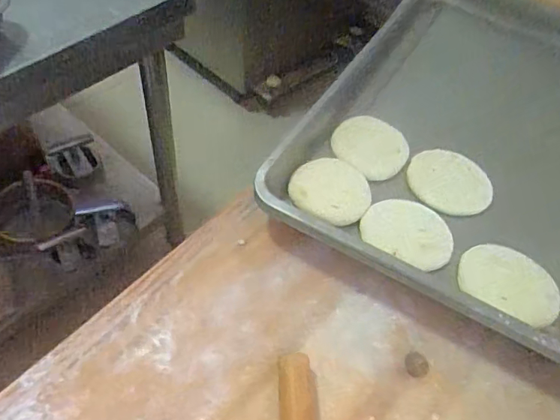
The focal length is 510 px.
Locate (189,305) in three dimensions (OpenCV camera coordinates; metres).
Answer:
(-0.092, 0.097, 0.517)

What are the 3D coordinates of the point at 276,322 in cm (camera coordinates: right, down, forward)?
(-0.3, 11.3, 51.2)

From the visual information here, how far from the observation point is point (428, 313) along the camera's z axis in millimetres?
524

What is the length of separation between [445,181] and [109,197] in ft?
3.116

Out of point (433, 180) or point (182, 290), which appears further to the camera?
point (433, 180)

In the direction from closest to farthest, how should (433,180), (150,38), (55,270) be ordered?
(433,180), (150,38), (55,270)

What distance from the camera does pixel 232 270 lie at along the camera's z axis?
545 millimetres

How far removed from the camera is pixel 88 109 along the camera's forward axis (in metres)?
1.451

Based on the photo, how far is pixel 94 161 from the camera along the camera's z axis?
1.283 metres

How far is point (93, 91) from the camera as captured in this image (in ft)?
4.562

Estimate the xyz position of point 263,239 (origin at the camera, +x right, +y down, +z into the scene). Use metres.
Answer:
(-0.019, 0.033, 0.567)

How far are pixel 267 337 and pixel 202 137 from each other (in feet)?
5.207

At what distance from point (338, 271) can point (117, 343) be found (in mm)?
234

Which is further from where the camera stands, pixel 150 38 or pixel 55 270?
pixel 55 270

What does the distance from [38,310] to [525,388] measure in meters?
1.006

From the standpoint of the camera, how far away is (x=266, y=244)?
56.5 cm

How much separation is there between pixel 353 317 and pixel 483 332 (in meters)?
0.136

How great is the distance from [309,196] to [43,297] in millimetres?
826

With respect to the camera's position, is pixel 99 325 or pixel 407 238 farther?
pixel 407 238

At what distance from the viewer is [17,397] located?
1.460 ft

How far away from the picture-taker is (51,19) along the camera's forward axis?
4.328 ft

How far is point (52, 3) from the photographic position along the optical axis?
4.178 feet

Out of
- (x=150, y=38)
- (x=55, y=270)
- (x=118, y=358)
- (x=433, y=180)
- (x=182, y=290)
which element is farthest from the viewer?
(x=55, y=270)
